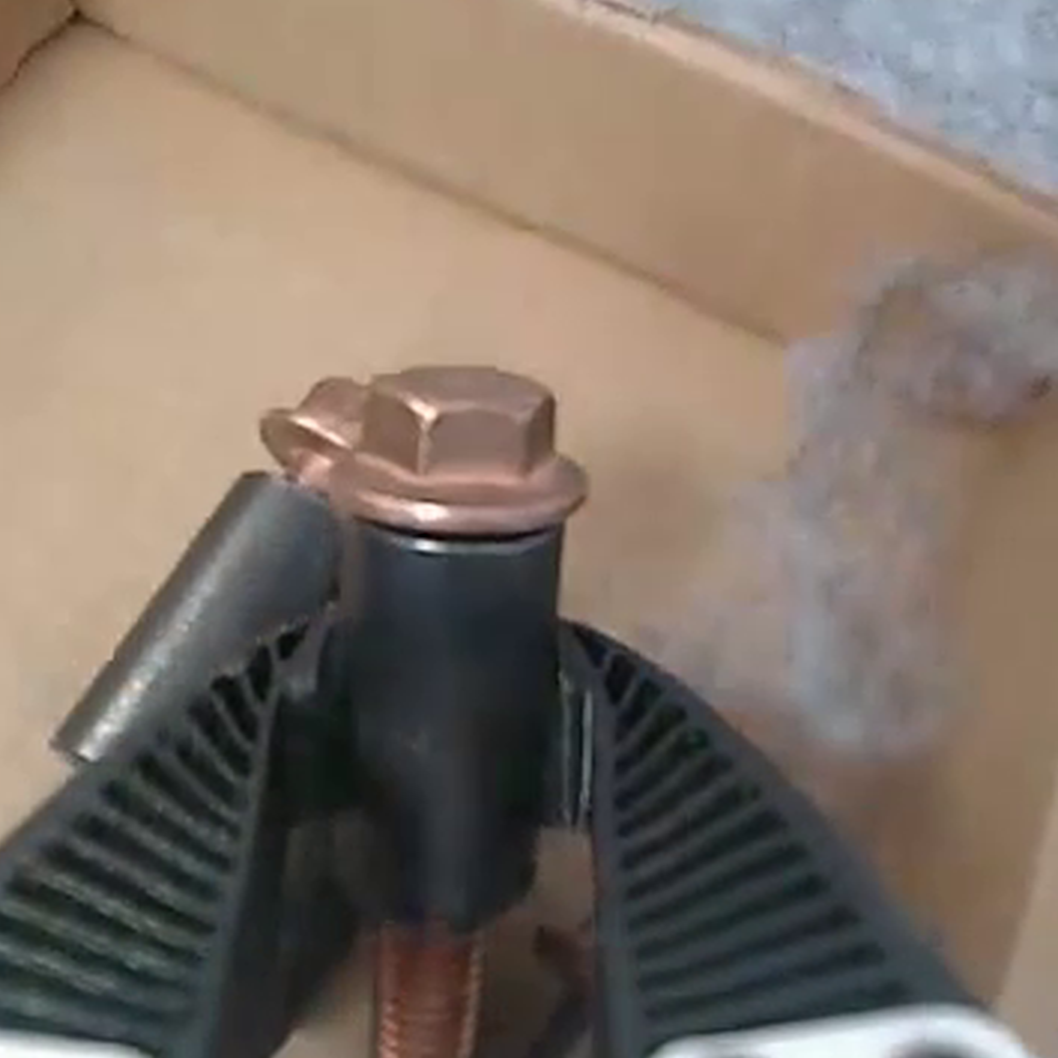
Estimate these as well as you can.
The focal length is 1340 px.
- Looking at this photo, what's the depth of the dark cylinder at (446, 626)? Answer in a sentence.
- Along the camera's viewing axis, the dark cylinder at (446, 626) is 10.5 cm out.
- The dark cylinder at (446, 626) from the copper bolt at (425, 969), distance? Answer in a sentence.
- Taking depth into account, the dark cylinder at (446, 626) and the copper bolt at (425, 969) are 3.0 cm apart.
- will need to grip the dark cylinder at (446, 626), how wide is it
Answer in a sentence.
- The width of the dark cylinder at (446, 626) is 1.6 cm.
